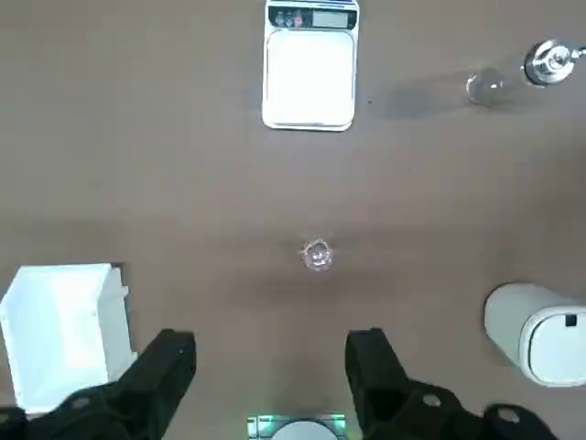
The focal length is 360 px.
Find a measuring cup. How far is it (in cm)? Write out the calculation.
Location: (318, 256)
Edges: (310, 241), (325, 270)
Apparent size = √((325 - 310)² + (270 - 241)²) = 33 px
Real size ≈ 5.8 cm
Distance = focal length × real size / apparent size = 360 × 5.8 / 33 = 63.3 cm
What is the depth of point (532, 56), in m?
0.438
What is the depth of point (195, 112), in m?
0.601
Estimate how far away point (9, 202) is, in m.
0.630
